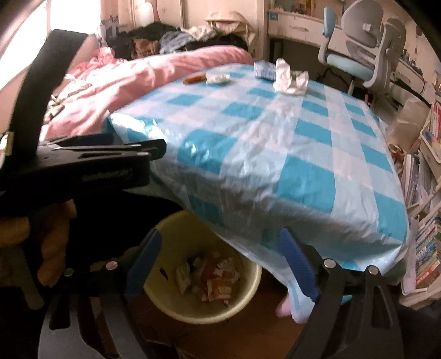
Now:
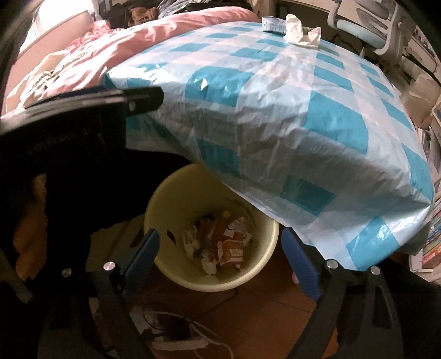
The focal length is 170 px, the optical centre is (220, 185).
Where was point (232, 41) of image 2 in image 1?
[224, 93]
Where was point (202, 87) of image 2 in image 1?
[191, 154]
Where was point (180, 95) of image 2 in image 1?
[173, 158]
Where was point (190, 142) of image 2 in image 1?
[182, 195]
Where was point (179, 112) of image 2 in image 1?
[172, 171]
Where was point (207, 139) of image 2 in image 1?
[197, 196]
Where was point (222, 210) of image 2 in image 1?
[212, 250]
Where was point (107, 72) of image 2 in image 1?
[109, 117]
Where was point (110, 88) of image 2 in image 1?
[112, 135]
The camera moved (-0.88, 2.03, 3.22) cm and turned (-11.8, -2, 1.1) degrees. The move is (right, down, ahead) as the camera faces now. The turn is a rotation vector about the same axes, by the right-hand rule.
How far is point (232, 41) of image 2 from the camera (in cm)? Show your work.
In image 1: (224, 93)
Lens distortion: too large to triangulate
Estimated depth: about 22.2 cm
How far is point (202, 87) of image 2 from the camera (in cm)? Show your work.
In image 1: (191, 154)
Lens distortion: too large to triangulate
Estimated depth: about 13.8 cm
